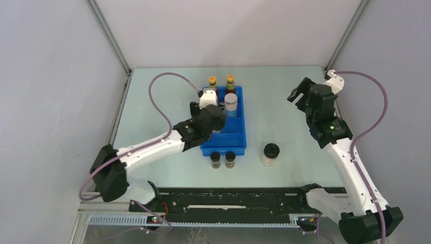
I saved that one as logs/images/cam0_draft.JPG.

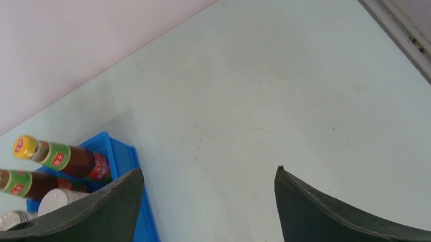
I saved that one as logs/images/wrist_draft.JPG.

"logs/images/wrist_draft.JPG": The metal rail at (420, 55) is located 17.2 inches from the end effector's fingertips.
